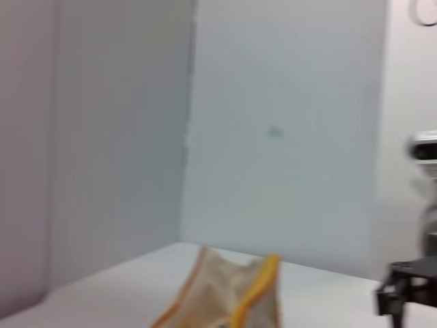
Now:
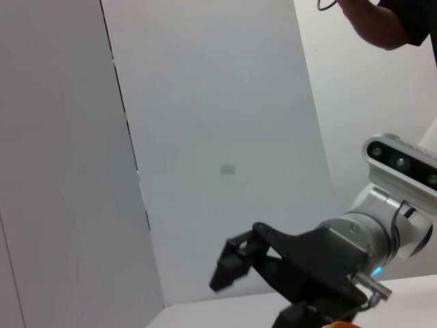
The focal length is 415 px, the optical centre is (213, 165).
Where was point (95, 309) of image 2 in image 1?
[114, 212]
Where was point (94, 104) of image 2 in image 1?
[170, 30]
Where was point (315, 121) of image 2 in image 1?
[380, 109]
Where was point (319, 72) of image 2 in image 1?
[402, 74]
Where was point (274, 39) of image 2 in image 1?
[365, 15]
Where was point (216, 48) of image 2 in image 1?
[304, 10]
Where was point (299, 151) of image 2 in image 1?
[353, 134]
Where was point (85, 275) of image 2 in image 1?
[115, 179]
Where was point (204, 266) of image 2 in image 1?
[224, 216]
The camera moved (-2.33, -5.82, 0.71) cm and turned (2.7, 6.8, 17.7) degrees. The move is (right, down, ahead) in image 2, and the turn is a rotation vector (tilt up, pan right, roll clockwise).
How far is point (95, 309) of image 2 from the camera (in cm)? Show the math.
Same point in image 1: (114, 212)
Lens distortion: small
Corrected for the turn = (114, 212) rotated by (-2.7, -6.8, -17.7) degrees = (83, 271)
Disparity in y = 271 - 309 = -38 px
Pixels from centre = 271 - 165 = 106 px
Depth = (focal length * move down - pixels from centre * move ahead) / disparity = (415 * (-5.82) - 106 * 0.71) / (-38) = (-2415.3 - 75.26) / (-38) = -2490.56 / (-38) = 65.5 cm
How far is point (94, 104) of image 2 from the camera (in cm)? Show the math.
Same point in image 1: (170, 30)
Lens distortion: small
Corrected for the turn = (170, 30) rotated by (-2.7, -6.8, -17.7) degrees = (84, 75)
Disparity in y = 75 - 104 = -29 px
Pixels from centre = 75 - 165 = -90 px
Depth = (focal length * move down - pixels from centre * move ahead) / disparity = (415 * (-5.82) - (-90) * 0.71) / (-29) = (-2415.3 - (-63.9)) / (-29) = -2351.4 / (-29) = 81.1 cm
